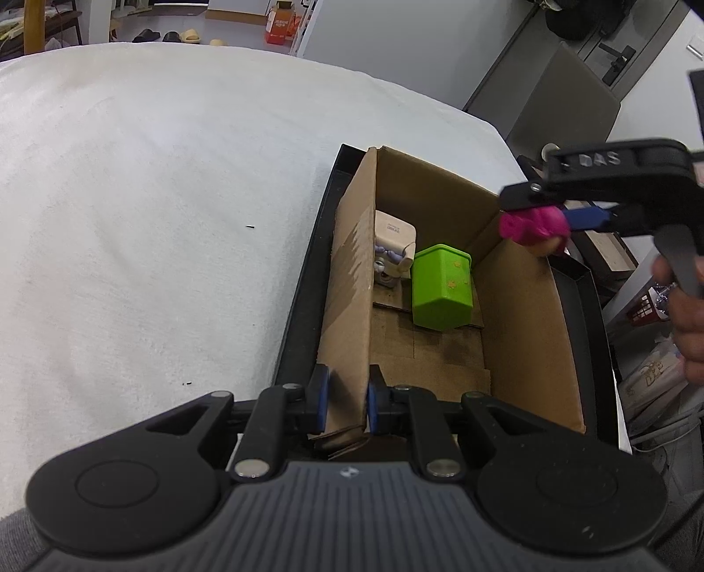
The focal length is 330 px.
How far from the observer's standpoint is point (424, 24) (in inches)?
43.29

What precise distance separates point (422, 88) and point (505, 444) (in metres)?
1.77

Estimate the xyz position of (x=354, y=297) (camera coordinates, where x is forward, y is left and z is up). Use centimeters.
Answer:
(16.4, -0.3, -0.1)

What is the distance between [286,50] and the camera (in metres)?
1.58

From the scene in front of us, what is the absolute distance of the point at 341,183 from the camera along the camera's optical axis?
1.061ft

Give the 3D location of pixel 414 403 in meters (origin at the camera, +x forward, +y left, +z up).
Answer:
(0.091, -0.019, -0.032)

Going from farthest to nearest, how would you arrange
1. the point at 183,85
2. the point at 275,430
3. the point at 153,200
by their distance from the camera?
the point at 183,85 → the point at 153,200 → the point at 275,430

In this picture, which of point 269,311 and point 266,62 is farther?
point 266,62

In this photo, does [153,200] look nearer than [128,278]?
No

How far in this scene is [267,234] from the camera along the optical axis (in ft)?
0.85

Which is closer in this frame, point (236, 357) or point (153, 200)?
point (236, 357)

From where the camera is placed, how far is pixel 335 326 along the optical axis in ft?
0.59

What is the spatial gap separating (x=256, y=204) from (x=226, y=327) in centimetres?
12.1

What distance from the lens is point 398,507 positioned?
4.8 centimetres

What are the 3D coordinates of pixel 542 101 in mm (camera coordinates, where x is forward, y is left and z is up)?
(642, -513, 513)

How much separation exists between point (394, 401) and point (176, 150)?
0.32 m

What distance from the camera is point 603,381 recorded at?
1.042 ft

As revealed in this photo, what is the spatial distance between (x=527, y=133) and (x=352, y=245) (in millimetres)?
811

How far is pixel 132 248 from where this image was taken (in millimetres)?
207

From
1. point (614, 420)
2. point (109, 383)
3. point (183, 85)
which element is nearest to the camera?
point (109, 383)

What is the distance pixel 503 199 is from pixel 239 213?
0.672 feet

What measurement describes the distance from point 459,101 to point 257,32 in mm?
1474

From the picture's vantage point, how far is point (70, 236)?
0.616ft
